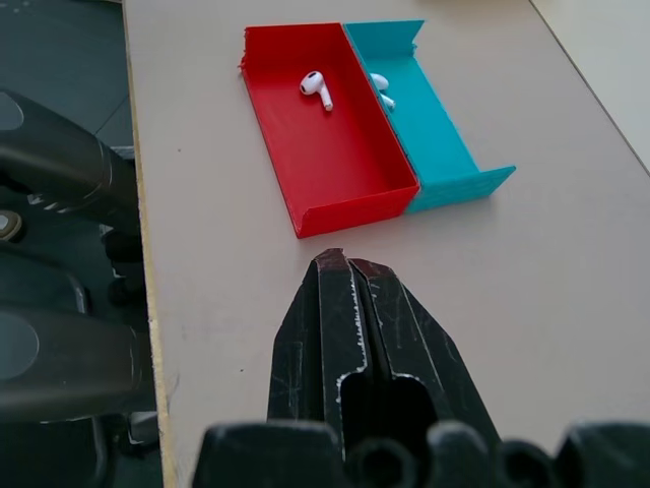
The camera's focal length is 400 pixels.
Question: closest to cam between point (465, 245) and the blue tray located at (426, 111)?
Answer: I'd say point (465, 245).

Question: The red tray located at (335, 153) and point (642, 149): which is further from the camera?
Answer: My answer is point (642, 149).

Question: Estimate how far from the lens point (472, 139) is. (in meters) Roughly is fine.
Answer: It's roughly 0.31 m from the lens.

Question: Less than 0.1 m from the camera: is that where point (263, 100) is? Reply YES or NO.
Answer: NO

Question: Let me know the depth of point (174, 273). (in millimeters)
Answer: Estimated at 219 mm.

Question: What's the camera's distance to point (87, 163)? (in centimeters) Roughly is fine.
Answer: About 44 cm from the camera.

